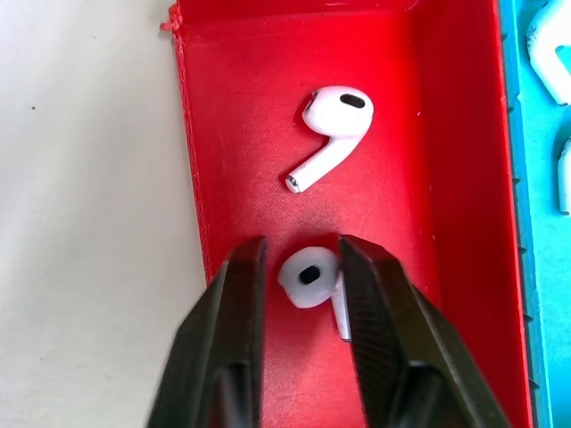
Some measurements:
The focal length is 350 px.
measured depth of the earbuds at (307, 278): 0.10 metres
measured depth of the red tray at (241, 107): 0.11 metres
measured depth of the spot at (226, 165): 0.11 metres
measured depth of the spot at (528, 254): 0.10 metres
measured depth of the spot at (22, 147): 0.10 metres
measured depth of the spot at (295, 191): 0.11 metres
